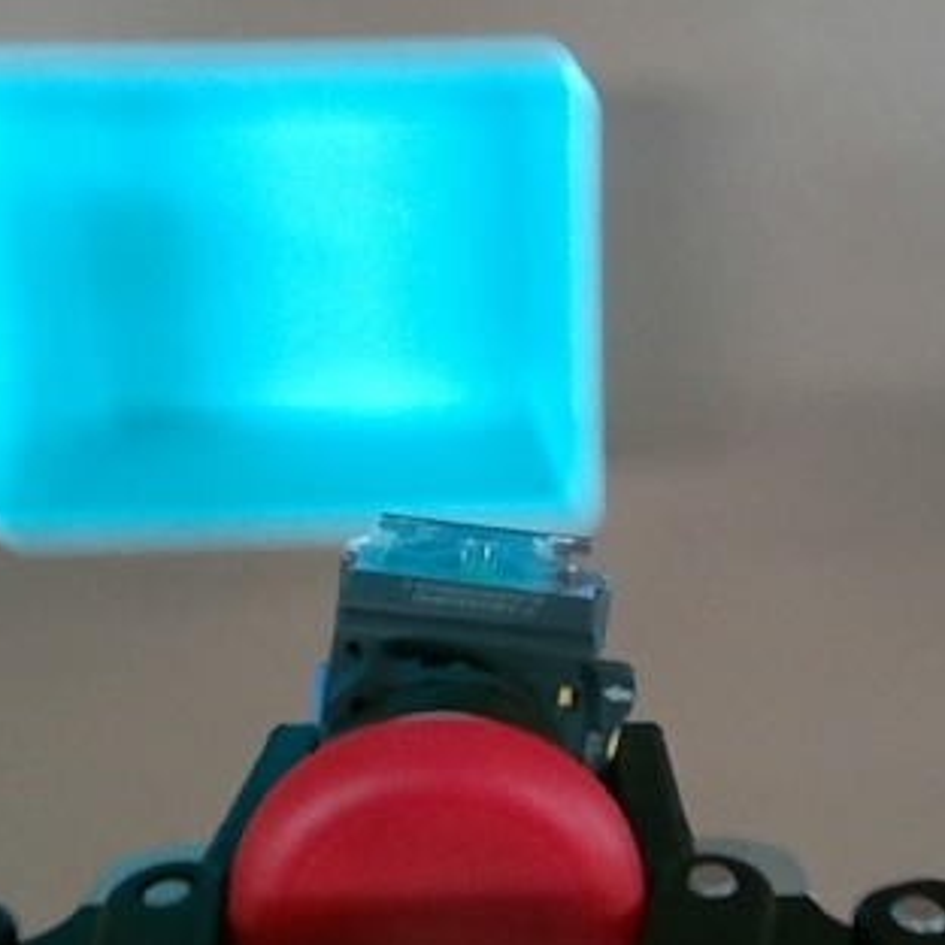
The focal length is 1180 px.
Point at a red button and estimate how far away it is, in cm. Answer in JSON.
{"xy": [437, 882], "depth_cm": 10.8}
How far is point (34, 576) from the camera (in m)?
0.346
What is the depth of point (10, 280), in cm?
28.6
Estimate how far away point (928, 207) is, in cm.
33.7
